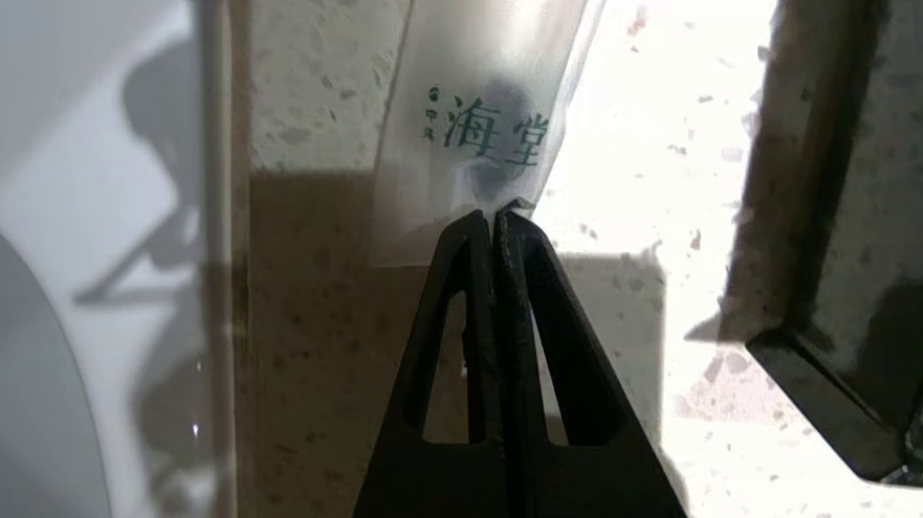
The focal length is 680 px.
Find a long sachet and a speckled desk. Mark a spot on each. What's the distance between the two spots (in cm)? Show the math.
Long sachet: pixel (491, 72), depth ≈ 12.2 cm
Speckled desk: pixel (654, 147), depth ≈ 13.1 cm
Offset across the image ≈ 3.4 cm
Depth offset = 13.1 − 12.2 = 0.9 cm
Total distance = √(offset across the image² + depth offset²) = √(3.4² + 0.9²) = 3.5 cm
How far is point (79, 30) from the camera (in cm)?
41.7
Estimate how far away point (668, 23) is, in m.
0.124
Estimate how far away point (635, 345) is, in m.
0.142
